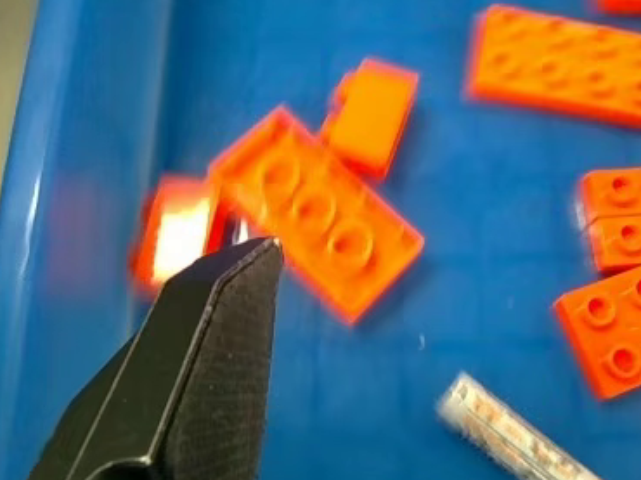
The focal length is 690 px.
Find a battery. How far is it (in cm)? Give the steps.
Location: (470, 409)
Endpoints: (508, 468), (537, 431)
Size in pixels = √((537 - 508)² + (468 - 431)²) = 47 px
Physical size ≈ 1.2 cm
Distance from the camera = focal length · physical size / size in pixels = 690 · 1.2 / 47 = 17.6 cm
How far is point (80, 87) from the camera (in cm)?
16.8
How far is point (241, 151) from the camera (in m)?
0.193
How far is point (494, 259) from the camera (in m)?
0.198
